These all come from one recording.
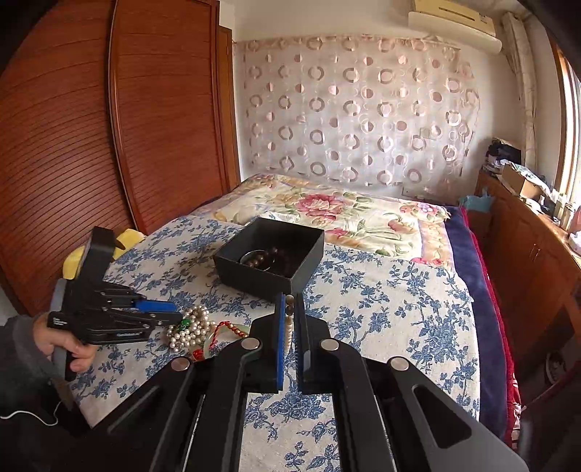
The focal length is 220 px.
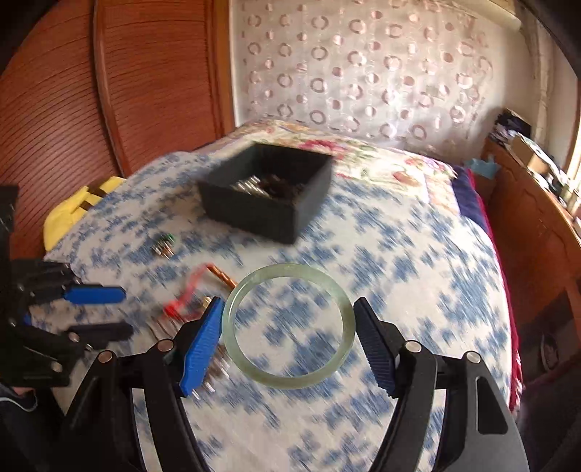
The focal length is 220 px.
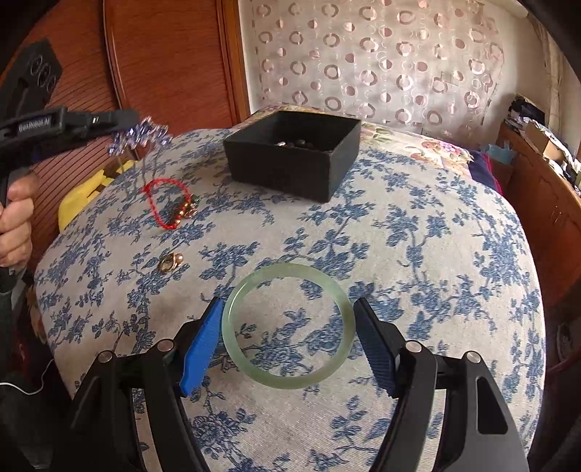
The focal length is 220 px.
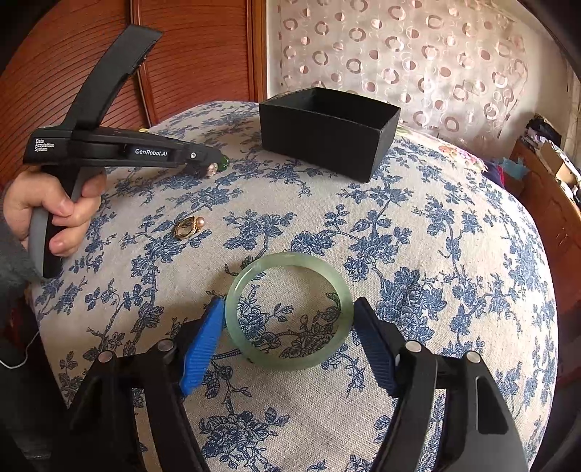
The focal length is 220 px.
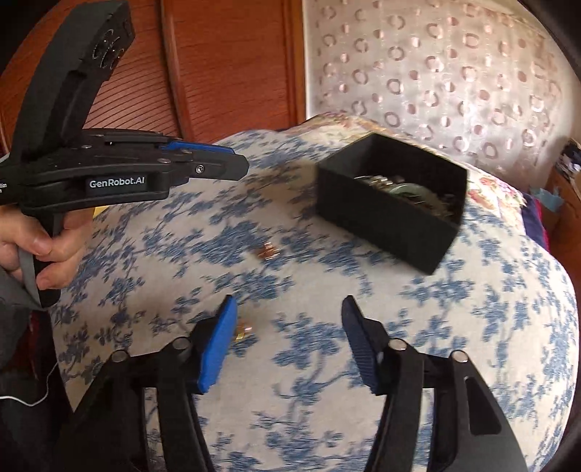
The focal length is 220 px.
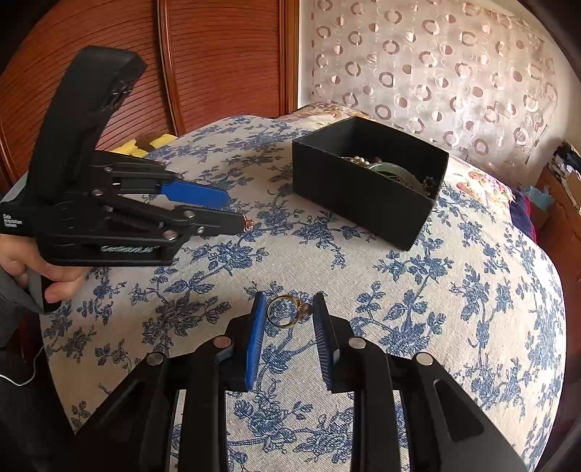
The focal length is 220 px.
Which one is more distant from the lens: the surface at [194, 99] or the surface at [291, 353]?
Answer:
surface at [194, 99]
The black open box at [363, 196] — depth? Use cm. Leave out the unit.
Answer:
16.8
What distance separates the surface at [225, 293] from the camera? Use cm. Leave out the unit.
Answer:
15.1
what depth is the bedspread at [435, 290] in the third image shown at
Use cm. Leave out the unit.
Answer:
15.0
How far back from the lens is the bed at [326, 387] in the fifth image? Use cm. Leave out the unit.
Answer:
11.4
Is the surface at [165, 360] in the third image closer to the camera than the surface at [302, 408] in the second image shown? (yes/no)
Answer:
Yes.
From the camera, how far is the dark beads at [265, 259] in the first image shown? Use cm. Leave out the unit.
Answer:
37.3
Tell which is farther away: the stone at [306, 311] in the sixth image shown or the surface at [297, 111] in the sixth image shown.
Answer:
surface at [297, 111] in the sixth image shown
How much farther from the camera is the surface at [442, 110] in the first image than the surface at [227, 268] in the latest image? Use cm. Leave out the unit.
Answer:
115.3
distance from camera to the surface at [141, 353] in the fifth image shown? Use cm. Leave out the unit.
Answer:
12.8
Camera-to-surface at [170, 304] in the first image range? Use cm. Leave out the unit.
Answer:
27.5
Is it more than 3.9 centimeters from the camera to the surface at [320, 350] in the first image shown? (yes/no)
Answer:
Yes.
